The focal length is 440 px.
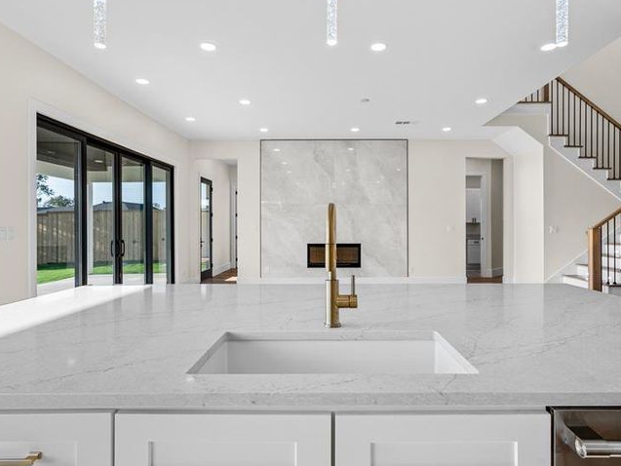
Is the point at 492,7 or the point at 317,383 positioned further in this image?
the point at 492,7

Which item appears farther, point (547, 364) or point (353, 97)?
point (353, 97)

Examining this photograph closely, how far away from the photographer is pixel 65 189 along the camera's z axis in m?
4.58

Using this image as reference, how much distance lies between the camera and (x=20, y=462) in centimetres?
81

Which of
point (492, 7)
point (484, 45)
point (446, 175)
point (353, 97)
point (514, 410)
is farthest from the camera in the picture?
point (446, 175)

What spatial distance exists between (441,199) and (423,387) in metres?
7.75

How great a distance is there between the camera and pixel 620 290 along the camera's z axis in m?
5.09

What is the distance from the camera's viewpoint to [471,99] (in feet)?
17.8

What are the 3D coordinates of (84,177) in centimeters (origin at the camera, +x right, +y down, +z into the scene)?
(-240, -59, 484)

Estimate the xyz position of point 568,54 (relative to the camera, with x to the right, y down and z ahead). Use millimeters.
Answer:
(2399, -1661, 3961)

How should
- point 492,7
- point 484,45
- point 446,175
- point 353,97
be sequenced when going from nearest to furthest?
point 492,7 < point 484,45 < point 353,97 < point 446,175

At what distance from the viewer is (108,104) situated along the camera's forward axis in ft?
17.4

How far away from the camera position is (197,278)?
8624mm

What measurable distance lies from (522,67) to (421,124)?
260cm

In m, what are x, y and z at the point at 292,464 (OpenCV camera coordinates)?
(-0.03, 0.41, 0.80)

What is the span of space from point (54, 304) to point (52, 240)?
2997 millimetres

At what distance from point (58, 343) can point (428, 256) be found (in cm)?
757

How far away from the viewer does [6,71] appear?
365cm

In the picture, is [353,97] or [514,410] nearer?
[514,410]

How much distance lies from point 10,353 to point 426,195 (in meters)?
7.72

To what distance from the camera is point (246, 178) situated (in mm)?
8339

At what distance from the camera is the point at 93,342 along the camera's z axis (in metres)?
1.14

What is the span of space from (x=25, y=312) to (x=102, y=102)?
4.29 meters
